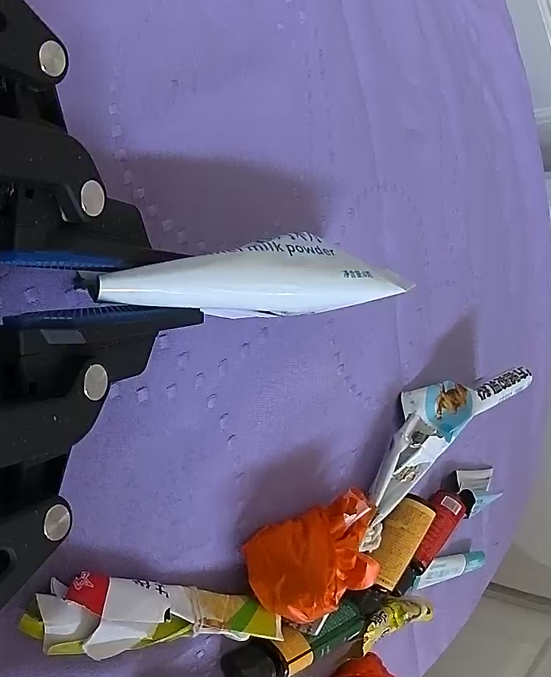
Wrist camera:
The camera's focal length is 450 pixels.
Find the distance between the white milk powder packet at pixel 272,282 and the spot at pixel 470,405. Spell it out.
sixteen centimetres
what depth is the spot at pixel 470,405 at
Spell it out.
twenty-two centimetres
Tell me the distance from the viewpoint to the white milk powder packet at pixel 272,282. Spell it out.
eleven centimetres
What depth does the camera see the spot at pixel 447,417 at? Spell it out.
twenty-three centimetres
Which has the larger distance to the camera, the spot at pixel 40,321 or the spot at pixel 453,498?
the spot at pixel 453,498
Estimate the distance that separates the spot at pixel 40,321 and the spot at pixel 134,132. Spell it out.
eight centimetres
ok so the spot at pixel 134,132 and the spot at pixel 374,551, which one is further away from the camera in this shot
the spot at pixel 374,551
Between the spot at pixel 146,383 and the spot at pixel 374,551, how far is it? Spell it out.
fifteen centimetres
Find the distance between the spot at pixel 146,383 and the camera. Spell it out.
thirteen centimetres
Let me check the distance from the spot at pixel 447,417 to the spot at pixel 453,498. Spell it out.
six centimetres
